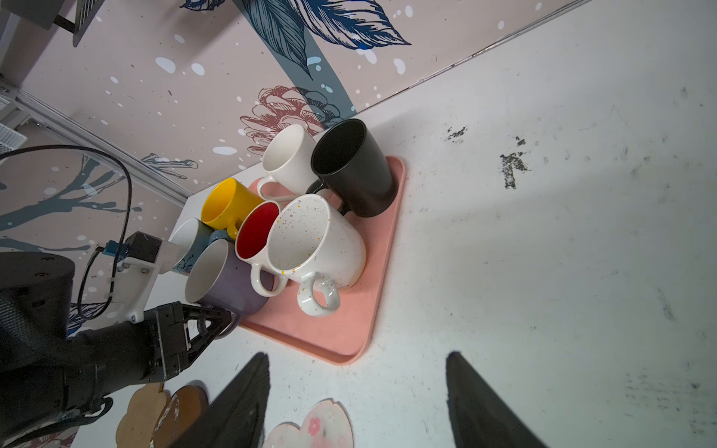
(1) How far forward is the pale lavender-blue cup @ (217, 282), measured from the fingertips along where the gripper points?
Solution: 0.192 metres
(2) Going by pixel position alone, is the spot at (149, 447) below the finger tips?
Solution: Yes
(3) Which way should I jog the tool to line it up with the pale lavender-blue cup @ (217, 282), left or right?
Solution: Left
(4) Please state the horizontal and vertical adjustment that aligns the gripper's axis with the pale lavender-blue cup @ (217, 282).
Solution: Left 0.174 metres, down 0.122 metres
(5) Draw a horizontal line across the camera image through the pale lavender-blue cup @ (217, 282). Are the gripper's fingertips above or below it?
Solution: Below
